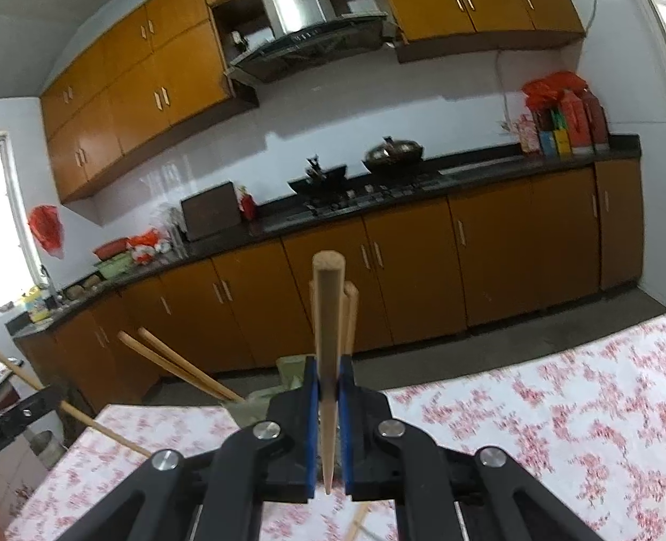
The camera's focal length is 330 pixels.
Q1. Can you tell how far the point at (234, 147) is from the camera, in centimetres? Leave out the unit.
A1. 191.4

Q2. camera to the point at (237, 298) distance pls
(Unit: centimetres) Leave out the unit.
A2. 159.9

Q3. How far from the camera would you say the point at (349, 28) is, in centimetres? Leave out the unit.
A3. 123.3

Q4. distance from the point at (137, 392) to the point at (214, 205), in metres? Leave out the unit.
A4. 1.285

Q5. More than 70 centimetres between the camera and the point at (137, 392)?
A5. yes

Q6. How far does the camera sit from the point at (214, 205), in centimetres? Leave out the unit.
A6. 199.4

